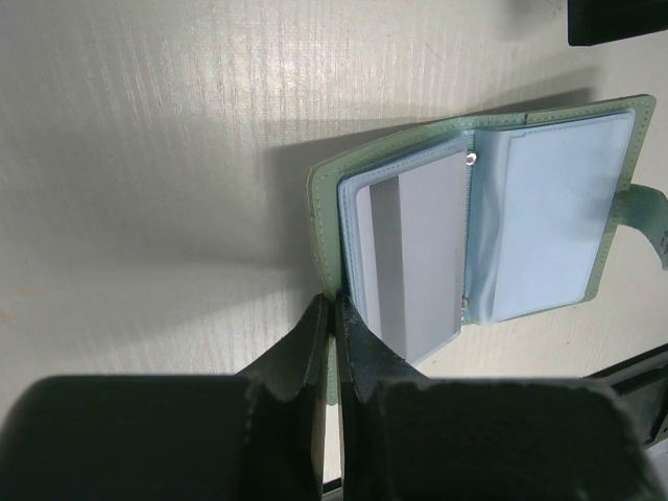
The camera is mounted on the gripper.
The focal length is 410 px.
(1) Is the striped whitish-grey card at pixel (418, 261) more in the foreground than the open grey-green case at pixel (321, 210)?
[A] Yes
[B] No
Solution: [B]
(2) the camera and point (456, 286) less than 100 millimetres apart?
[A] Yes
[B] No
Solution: [B]
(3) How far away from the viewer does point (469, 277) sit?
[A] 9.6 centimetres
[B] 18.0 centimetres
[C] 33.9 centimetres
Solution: [B]
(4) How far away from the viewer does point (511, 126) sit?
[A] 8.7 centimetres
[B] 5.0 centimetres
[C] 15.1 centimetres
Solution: [C]
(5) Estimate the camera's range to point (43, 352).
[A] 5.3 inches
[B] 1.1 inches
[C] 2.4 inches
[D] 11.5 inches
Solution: [A]
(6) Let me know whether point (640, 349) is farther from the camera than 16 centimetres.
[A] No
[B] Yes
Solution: [B]
